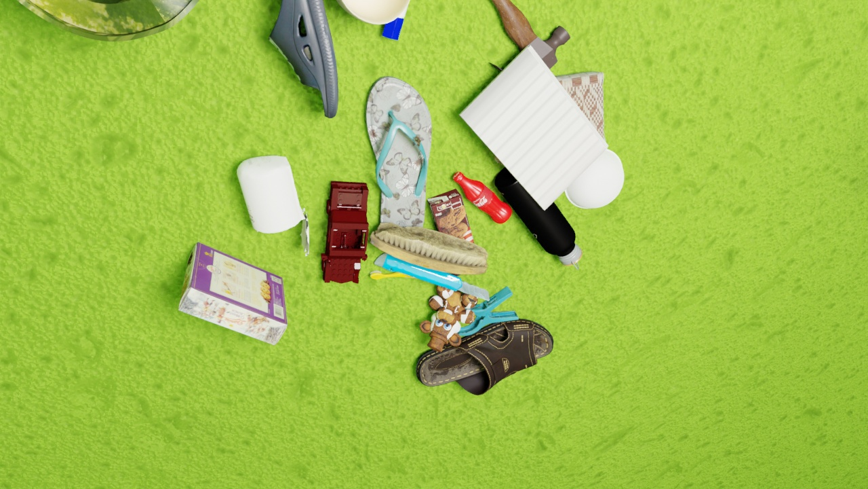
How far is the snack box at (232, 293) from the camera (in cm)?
92.2
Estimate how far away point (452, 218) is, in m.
1.019
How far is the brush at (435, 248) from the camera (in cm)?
98.9
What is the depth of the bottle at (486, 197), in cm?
101.3
